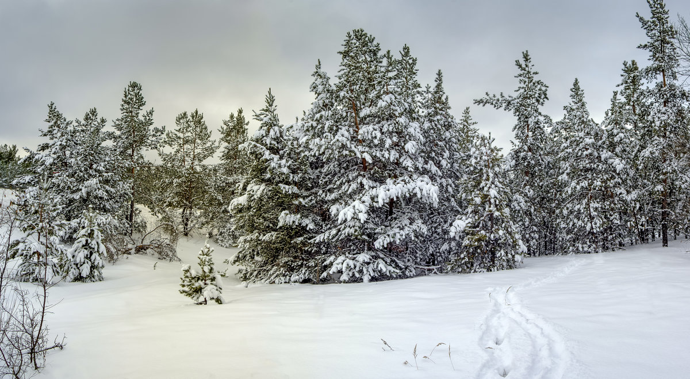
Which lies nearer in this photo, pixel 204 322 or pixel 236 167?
pixel 204 322

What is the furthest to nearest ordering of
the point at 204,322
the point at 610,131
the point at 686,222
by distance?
the point at 610,131, the point at 686,222, the point at 204,322

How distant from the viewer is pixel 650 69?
17.7m

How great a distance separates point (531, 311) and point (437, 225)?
389 inches

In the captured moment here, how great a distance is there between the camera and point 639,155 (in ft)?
59.4

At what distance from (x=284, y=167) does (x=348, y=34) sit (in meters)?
6.27

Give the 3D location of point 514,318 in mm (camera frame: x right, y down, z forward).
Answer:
(2996, 2289, 5879)

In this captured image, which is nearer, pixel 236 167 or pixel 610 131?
pixel 610 131

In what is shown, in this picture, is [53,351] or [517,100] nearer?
[53,351]

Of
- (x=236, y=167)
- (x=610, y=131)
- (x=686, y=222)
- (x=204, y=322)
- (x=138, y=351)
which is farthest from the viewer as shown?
(x=236, y=167)

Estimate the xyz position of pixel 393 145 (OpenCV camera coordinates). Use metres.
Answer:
(2.05, -1.84, 14.00)

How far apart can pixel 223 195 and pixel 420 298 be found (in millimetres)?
21896

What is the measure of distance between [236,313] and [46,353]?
309 centimetres

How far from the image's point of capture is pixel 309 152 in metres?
14.4

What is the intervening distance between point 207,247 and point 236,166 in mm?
19942

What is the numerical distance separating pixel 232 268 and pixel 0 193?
76.5ft

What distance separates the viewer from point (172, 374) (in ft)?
13.3

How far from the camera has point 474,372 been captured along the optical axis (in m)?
3.96

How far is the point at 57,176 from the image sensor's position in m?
16.5

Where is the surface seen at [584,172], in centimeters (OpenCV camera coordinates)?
(1419, -102, 1969)

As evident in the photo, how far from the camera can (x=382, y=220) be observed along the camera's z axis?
14.5 metres

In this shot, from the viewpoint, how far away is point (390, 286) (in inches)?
416

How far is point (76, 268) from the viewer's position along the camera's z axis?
1203 centimetres
